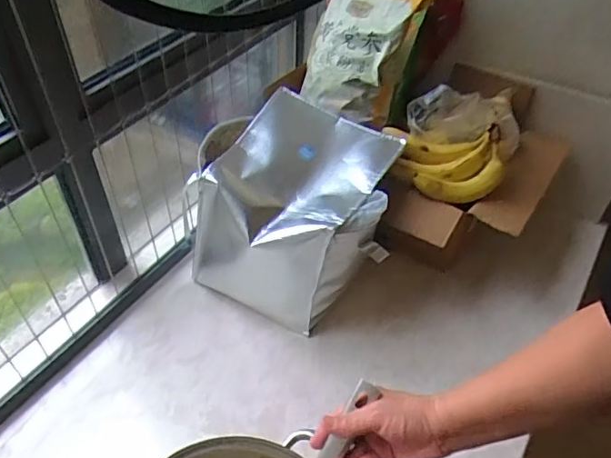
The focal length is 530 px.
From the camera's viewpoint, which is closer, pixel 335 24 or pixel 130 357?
pixel 130 357

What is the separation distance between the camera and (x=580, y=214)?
3.841ft

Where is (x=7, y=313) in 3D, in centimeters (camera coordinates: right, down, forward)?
(-57.3, 16.2, 98.6)

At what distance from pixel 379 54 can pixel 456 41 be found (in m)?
0.282

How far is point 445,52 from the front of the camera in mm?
1205

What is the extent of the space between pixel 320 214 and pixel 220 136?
0.321m

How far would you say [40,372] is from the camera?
34.70 inches

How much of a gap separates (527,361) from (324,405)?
51.8cm

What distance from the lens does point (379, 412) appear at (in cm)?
53.1

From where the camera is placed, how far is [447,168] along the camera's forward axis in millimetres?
1007

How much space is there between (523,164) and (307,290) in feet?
1.645

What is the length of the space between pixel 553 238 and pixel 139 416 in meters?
0.910

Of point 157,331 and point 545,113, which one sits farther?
point 545,113

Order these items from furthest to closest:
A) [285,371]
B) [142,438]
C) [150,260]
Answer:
[150,260] > [285,371] > [142,438]

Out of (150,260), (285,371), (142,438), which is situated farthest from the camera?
(150,260)

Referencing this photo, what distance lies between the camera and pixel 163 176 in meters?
1.132

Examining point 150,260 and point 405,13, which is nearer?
point 405,13

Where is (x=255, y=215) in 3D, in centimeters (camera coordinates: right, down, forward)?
(-8.6, -2.3, 90.9)

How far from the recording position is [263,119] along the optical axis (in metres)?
1.002

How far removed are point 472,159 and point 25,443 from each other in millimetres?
918

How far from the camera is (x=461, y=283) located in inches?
44.87

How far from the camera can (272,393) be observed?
940 mm

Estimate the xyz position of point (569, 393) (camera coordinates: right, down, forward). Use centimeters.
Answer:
(22.4, 14.0, 46.2)
